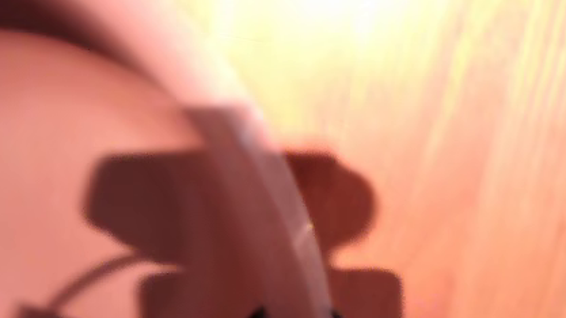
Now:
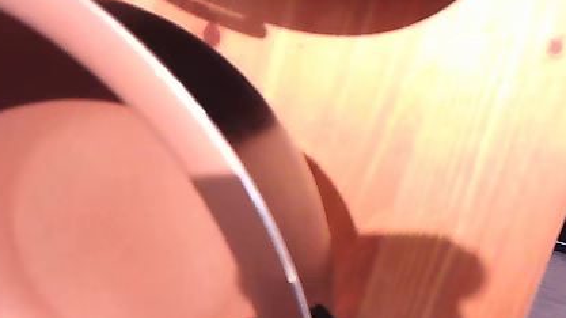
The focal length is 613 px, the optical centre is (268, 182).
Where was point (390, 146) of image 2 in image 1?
[461, 96]
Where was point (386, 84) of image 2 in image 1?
out of view
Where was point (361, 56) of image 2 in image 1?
out of view
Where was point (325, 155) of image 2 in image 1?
[343, 128]
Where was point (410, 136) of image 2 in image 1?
[497, 74]
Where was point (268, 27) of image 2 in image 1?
out of view
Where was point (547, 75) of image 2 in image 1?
out of view
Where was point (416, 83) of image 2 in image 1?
out of view
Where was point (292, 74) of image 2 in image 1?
out of view
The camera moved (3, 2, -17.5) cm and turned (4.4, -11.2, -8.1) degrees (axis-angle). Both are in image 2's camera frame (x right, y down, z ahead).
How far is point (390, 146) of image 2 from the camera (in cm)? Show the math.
Same point in image 1: (461, 96)
Lens distortion: small
With the camera's turn undone = (461, 96) rotated by (-4.4, 11.2, 8.1) degrees = (609, 177)
Shift in x = 609 - 390 = 219 px
Pixels from centre = 609 - 268 = 341 px
Depth = (focal length · move right - pixels from centre · move ahead) / shift = (613 · 3 - 341 · (-17.5)) / 219 = (1839 - (-5967.5)) / 219 = 7806.5 / 219 = 35.6 cm
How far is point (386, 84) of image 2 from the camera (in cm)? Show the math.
Same point in image 1: out of view, so can't triangulate
Depth by eye ≈ 35.3 cm
